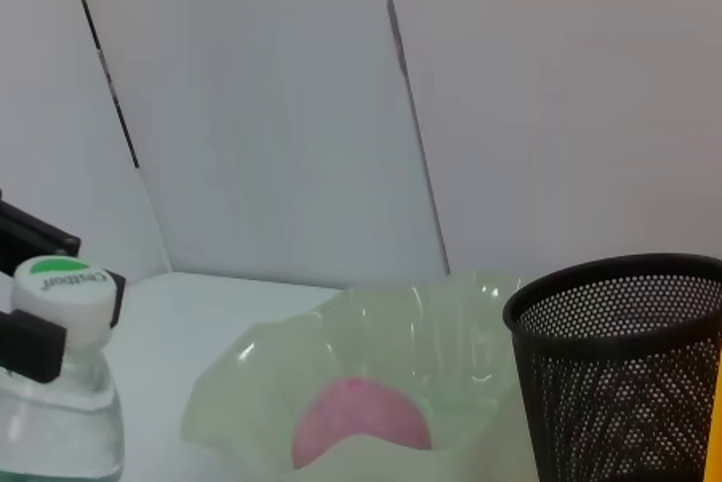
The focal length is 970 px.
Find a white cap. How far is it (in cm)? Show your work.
Pixel: (61, 290)
Endpoints: (13, 292), (112, 310)
Size in pixels = sqrt((112 - 13)**2 + (310 - 292)**2) = 101 px
Real size ~ 3.4 cm
Depth = focal length * real size / size in pixels = 970 * 3.4 / 101 = 32.7 cm
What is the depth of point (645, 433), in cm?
32.8
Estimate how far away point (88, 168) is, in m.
0.949
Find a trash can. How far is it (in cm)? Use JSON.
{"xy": [617, 338], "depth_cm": 31.7}
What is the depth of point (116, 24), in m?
0.900
